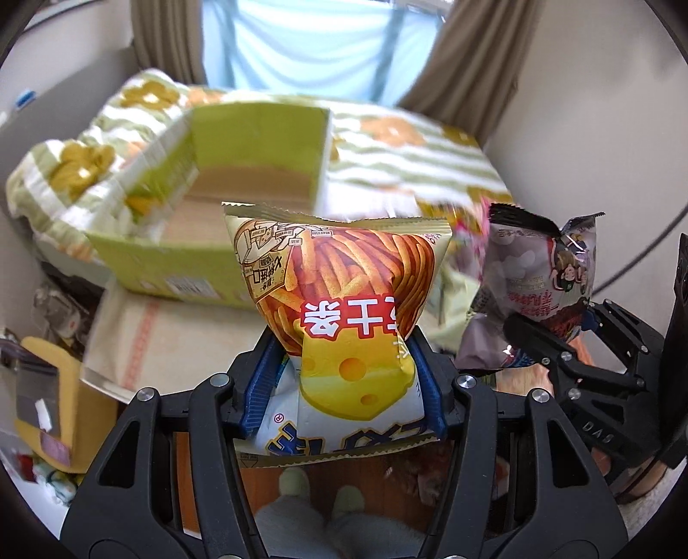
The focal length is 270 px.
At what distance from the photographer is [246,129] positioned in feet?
1.28

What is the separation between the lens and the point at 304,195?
405mm

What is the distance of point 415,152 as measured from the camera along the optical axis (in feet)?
3.13

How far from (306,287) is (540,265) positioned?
0.333 ft

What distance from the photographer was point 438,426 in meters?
0.07

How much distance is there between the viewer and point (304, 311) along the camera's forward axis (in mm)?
79

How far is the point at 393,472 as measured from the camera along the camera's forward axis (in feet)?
2.31

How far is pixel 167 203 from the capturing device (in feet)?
1.10

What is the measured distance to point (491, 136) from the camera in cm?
116.6

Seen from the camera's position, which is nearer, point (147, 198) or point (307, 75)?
point (147, 198)

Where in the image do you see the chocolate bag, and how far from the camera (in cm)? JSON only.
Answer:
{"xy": [538, 267], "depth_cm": 9.6}

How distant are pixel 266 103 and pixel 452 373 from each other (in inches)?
17.84

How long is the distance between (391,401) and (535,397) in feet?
0.16

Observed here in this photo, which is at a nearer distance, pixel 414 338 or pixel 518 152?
pixel 414 338

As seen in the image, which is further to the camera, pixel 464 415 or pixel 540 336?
pixel 540 336

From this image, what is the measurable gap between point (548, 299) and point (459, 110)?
1503mm

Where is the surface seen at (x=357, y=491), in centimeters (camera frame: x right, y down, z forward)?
(4.3, 75.1, 64.1)

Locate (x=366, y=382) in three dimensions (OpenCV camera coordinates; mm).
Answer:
(6, 33, 70)

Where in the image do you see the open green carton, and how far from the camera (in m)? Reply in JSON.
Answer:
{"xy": [258, 142], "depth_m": 0.410}
